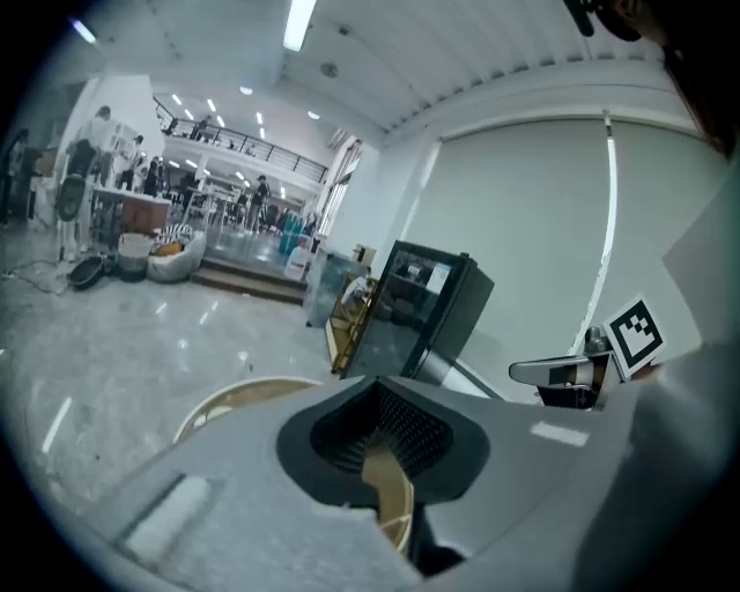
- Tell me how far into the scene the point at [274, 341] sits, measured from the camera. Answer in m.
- The depth is 1.309 m.
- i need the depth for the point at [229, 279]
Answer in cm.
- I'd say 173.0 cm.
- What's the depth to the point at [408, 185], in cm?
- Somewhere near 170.1 cm.
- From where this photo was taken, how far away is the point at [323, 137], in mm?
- It's 5553 mm away.
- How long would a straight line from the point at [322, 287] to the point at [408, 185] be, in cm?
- Roughly 142.1 cm in a straight line.
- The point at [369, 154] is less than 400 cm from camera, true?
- Yes
